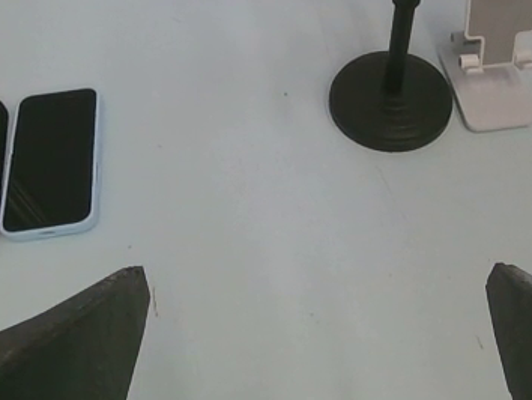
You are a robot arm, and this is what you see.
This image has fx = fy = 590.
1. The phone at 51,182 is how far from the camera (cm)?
approx. 47.6cm
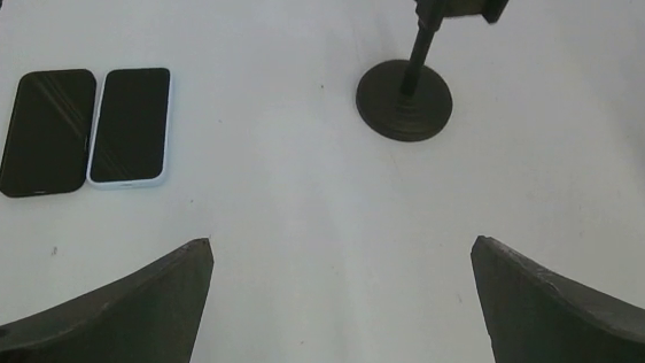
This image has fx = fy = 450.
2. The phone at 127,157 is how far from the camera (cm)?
approx. 44.6cm
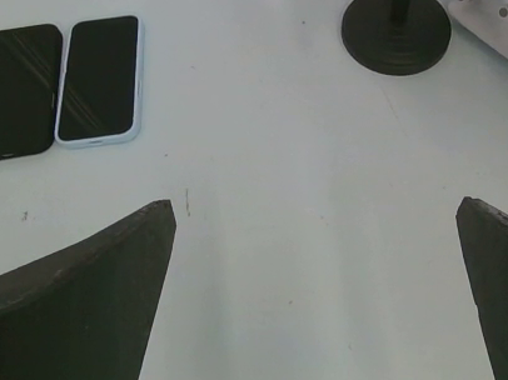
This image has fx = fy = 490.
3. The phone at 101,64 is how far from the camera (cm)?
approx. 47.8cm
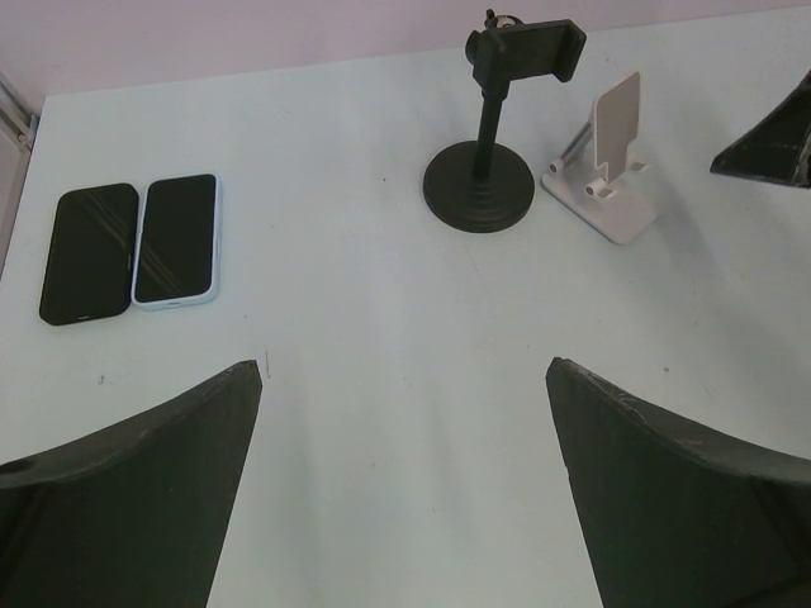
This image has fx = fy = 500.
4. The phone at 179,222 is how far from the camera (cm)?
approx. 47.5cm
